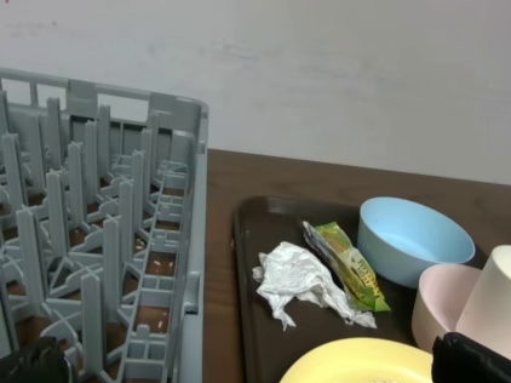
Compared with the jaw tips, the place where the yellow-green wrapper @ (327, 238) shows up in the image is higher.
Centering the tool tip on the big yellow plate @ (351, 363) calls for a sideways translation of 8.0 centimetres to the right.
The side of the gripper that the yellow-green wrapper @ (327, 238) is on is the right.
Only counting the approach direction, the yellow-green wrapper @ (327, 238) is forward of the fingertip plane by 30.2 centimetres.
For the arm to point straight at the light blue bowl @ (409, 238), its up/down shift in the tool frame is 15.1 centimetres down.
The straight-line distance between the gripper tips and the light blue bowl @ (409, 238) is 41.4 centimetres.
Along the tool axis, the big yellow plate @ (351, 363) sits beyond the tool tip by 14.5 centimetres.
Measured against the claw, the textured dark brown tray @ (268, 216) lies right.
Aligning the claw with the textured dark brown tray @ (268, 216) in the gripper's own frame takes 2.7 centimetres to the right and 13.0 centimetres down.
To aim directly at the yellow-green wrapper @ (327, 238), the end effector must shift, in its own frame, down.
